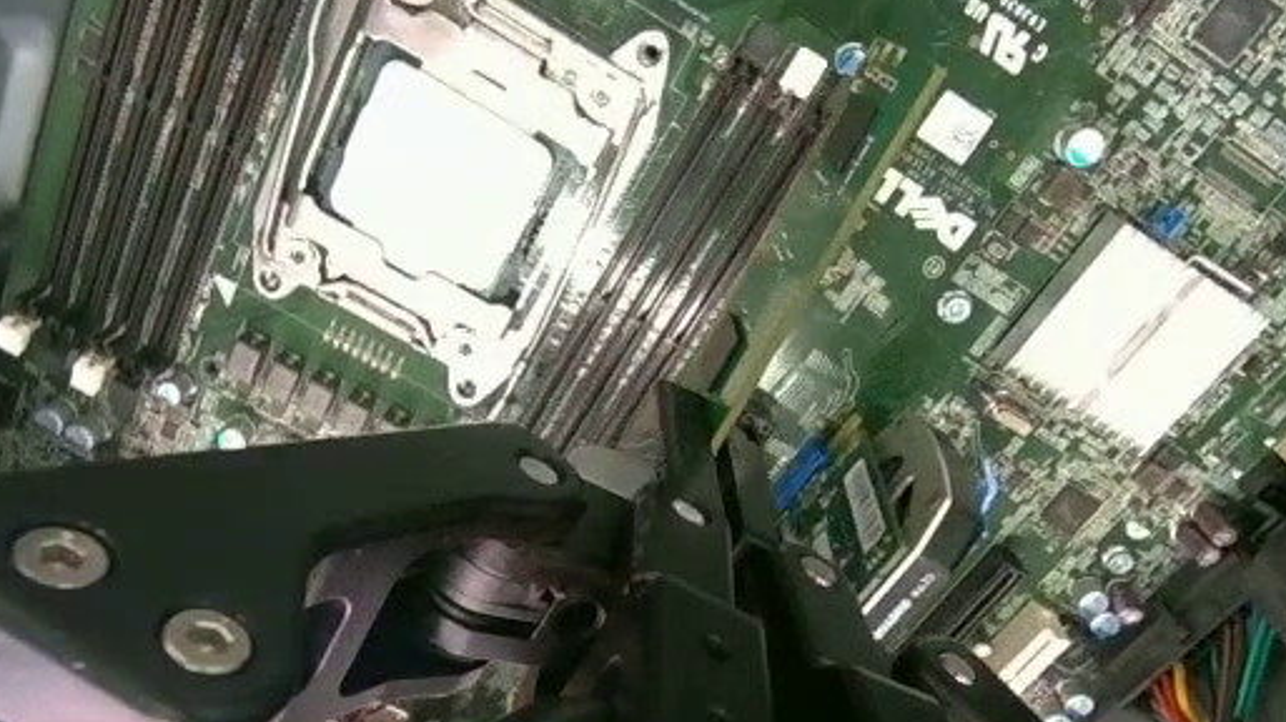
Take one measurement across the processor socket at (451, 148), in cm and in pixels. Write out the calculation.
Physical span ~ 8.2 cm
Endpoints: (377, 325), (513, 4)
Span in pixels = sqrt((513 - 377)**2 + (325 - 4)**2) = 349 px
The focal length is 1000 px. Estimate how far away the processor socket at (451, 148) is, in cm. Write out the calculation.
Depth = focal length * physical span / span in pixels = 1000 * 8.2 / 349 = 23.5 cm
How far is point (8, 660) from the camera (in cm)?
6.5
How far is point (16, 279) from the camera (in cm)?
25.5
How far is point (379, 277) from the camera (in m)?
0.243
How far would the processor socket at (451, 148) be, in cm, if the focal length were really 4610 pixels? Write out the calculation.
Depth = focal length * physical span / span in pixels = 4610 * 8.2 / 349 = 108.3 cm
